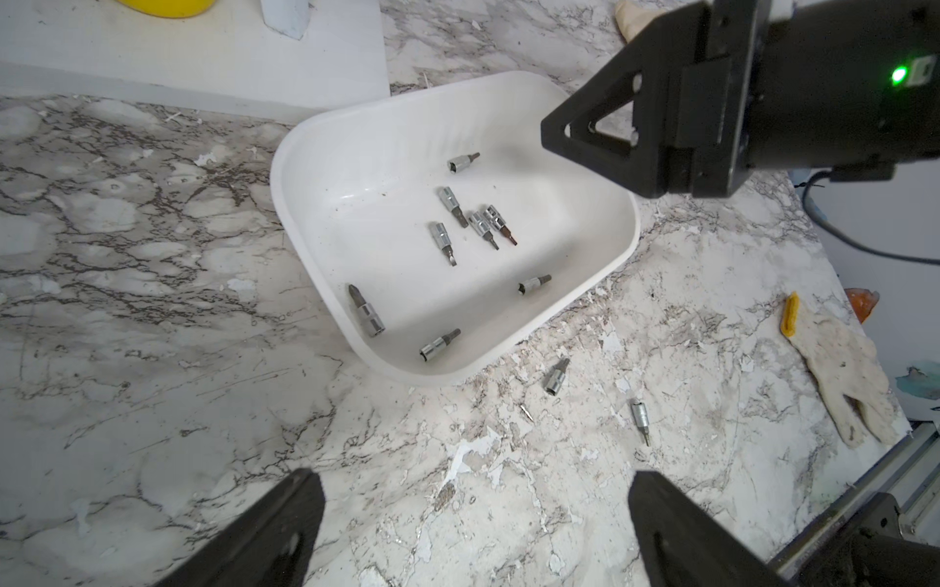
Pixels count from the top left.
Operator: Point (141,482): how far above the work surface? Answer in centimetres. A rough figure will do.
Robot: Its height is 0cm.
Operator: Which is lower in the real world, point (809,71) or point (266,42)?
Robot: Point (266,42) is lower.
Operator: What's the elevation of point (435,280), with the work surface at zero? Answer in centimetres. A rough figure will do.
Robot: Its height is 0cm.
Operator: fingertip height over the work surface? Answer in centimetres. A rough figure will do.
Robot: The drop is 14cm.
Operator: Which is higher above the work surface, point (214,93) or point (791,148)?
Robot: Point (791,148) is higher.
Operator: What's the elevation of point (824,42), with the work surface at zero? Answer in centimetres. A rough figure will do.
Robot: It's 21cm up.
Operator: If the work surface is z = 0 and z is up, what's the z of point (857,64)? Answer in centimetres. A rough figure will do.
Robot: Its height is 21cm.
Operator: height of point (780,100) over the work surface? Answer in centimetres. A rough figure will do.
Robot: It's 19cm up.
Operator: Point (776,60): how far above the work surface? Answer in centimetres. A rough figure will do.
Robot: It's 19cm up.
